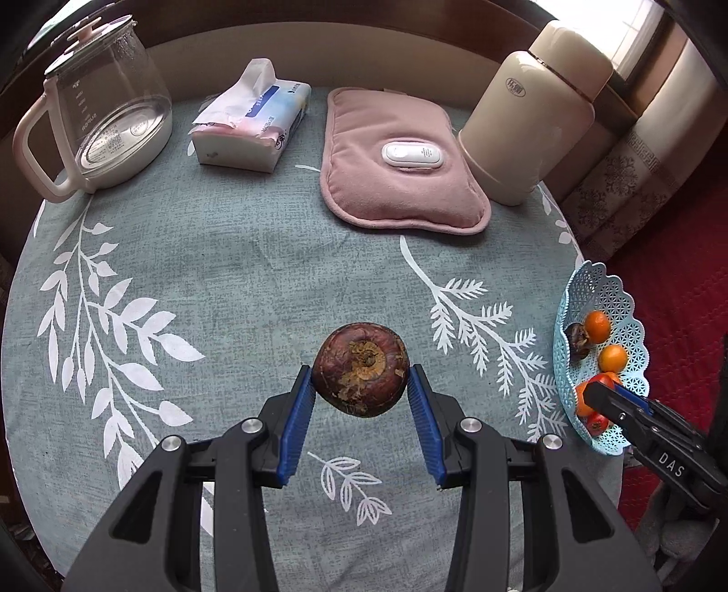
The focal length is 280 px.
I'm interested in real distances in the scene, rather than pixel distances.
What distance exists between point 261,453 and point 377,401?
54mm

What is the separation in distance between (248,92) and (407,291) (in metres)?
0.272

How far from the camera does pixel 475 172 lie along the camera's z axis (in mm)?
294

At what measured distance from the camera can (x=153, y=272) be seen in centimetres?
18.9

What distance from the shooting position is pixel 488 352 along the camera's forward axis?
0.746 ft

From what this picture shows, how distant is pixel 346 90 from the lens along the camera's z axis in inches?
11.80

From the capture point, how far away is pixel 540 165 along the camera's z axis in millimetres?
255

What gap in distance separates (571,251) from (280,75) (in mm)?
498

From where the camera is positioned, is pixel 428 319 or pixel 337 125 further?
pixel 337 125

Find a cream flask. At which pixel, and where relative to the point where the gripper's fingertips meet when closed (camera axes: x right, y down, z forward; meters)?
(537,119), offset (0.180, -0.220, 0.068)

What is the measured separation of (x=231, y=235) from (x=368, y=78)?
354 mm

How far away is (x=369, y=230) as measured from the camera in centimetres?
24.2

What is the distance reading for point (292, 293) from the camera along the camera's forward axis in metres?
0.211

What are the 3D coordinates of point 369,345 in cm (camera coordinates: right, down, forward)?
(0.3, 1.9, 11.6)

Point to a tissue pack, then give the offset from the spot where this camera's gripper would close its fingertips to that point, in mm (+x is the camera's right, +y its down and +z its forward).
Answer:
(253,121), offset (-102, -204, 80)

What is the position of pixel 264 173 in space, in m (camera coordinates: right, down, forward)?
(-0.098, -0.128, 0.249)

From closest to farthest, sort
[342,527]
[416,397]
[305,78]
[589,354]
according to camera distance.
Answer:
[416,397] < [342,527] < [589,354] < [305,78]

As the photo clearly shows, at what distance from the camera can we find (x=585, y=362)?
0.249 m

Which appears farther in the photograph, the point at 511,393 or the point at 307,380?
the point at 511,393

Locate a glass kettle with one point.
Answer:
(98, 114)
